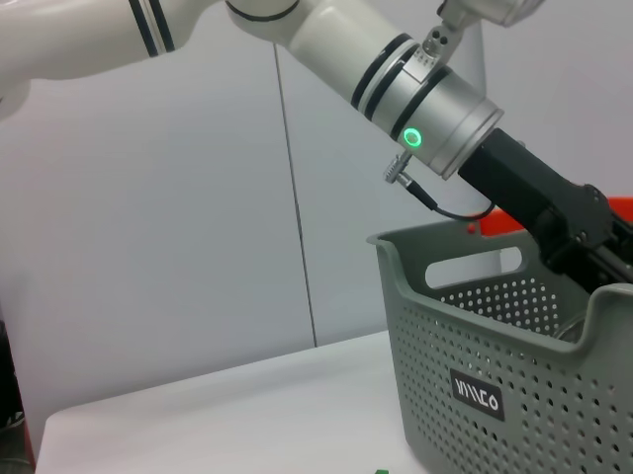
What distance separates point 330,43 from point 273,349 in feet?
1.80

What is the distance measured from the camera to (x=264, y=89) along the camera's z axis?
84.0 centimetres

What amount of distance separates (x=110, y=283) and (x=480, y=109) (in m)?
0.57

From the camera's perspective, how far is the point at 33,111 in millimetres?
757

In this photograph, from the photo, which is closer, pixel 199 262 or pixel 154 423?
pixel 154 423

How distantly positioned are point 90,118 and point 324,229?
1.166ft

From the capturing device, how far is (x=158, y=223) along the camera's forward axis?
2.704ft

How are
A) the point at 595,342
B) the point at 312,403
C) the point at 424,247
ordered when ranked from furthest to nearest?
1. the point at 312,403
2. the point at 424,247
3. the point at 595,342

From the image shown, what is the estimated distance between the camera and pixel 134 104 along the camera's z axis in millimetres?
791

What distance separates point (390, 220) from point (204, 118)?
319 mm

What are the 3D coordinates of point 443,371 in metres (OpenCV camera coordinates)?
(0.088, 0.097, 0.436)

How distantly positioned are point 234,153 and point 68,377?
379mm

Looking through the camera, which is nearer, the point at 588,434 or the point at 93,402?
the point at 588,434

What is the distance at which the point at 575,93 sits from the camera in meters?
0.76

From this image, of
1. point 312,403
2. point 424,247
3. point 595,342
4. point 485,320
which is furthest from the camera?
point 312,403

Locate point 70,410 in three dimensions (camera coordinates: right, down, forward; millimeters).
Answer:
(-324, 221, 778)

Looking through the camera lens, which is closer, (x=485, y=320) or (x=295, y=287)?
(x=485, y=320)

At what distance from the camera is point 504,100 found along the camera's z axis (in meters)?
0.88

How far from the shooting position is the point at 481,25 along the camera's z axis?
2.989 ft

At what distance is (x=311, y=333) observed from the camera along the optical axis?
91.7cm

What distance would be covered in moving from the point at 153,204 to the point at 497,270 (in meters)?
0.56

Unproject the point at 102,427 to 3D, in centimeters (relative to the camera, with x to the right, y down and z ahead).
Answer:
(-25.8, 22.2, 71.0)

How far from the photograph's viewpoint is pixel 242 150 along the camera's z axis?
33.23 inches
